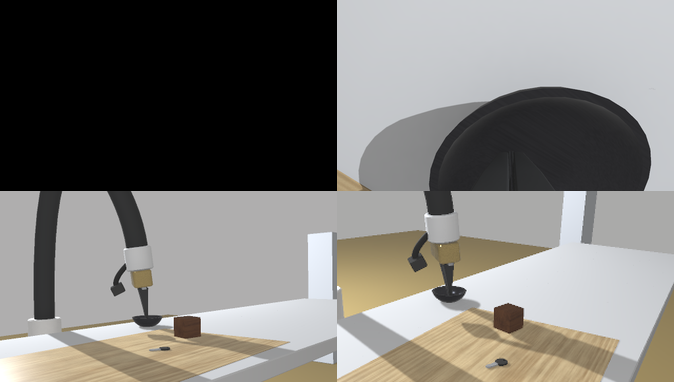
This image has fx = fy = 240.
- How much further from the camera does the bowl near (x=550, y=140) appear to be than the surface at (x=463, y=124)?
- The distance from the camera to the bowl near (x=550, y=140) exceeds that to the surface at (x=463, y=124) by 0.031 m.
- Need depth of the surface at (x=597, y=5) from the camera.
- The surface at (x=597, y=5) sits 0.085 m from the camera.
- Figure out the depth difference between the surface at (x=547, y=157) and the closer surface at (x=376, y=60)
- Along the optical axis, the surface at (x=547, y=157) is offset behind the surface at (x=376, y=60) by 0.021 m.
